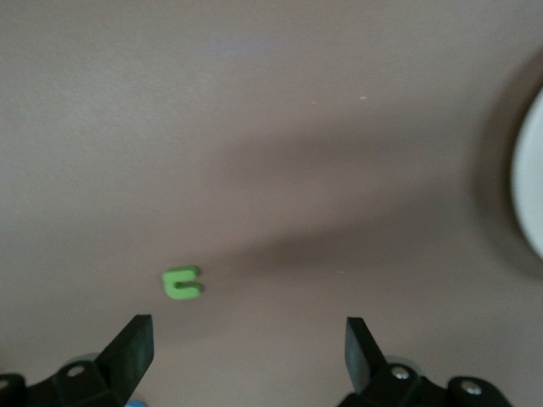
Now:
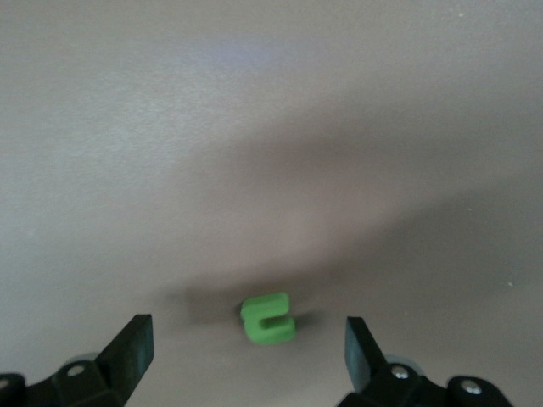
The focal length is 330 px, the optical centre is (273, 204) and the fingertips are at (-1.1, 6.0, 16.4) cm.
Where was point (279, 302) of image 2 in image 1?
[189, 272]
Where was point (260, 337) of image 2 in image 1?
[174, 294]
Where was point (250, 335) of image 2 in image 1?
[167, 291]
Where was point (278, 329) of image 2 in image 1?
[187, 290]
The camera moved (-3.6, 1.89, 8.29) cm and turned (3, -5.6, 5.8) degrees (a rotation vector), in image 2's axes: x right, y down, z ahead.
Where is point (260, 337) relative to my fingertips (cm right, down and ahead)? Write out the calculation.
In image 1: (174, 294)
Lens distortion: small
With the camera's turn undone = (174, 294) rotated by (-3, 5.6, -5.8) degrees = (217, 318)
Parallax in x = 217 - 260 = -43 px
Pixels from centre = 217 - 273 = -56 px
Depth = (focal length * move right - pixels from centre * move ahead) / parallax = (330 * (-3.6) - (-56) * 8.29) / (-43) = (-1188 - (-464.24)) / (-43) = -723.76 / (-43) = 16.8 cm
Right of the camera = (x - centre x) * depth / focal length = (260 - 273) * 16.8 / 330 = -0.7 cm
Down from the camera = (y - centre y) * depth / focal length = (337 - 204) * 16.8 / 330 = 6.8 cm
Offset = (right, down, depth) - fingertips = (-0.7, 6.8, 16.8) - (-1.1, 6.0, 16.4) = (0.4, 0.8, 0.4) cm
Between the fingers? yes
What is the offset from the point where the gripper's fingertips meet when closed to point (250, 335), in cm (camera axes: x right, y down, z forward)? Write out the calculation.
In image 1: (167, 291)
Lens distortion: small
With the camera's turn undone = (167, 291) rotated by (-3, 5.6, -5.8) degrees = (210, 316)
Parallax in x = 210 - 250 = -40 px
Pixels from centre = 210 - 273 = -63 px
Depth = (focal length * move right - pixels from centre * move ahead) / parallax = (330 * (-3.6) - (-63) * 8.29) / (-40) = (-1188 - (-522.27)) / (-40) = -665.73 / (-40) = 16.6 cm
Right of the camera = (x - centre x) * depth / focal length = (250 - 273) * 16.6 / 330 = -1.2 cm
Down from the camera = (y - centre y) * depth / focal length = (335 - 204) * 16.6 / 330 = 6.6 cm
Offset = (right, down, depth) - fingertips = (-1.2, 6.6, 16.6) - (-1.1, 6.0, 16.4) = (-0.1, 0.6, 0.2) cm
Between the fingers? yes
